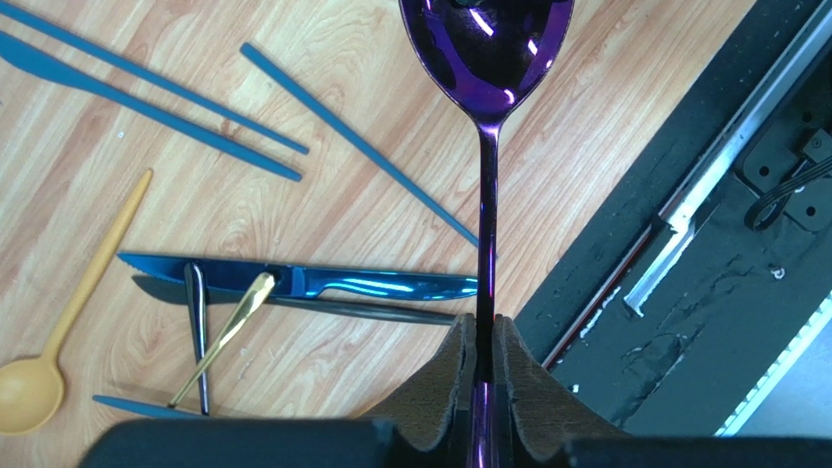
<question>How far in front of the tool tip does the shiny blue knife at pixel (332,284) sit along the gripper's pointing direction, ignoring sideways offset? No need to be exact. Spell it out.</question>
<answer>one hundred five millimetres</answer>
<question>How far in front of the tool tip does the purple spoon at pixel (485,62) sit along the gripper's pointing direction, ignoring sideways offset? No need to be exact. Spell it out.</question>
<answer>twenty-four millimetres</answer>
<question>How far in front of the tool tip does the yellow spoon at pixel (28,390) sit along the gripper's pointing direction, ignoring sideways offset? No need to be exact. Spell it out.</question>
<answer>fifty-one millimetres</answer>
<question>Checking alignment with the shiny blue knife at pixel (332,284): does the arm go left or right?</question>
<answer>left</answer>
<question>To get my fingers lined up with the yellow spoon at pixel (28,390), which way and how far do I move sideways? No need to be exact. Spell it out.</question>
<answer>left: two hundred seventy-three millimetres</answer>
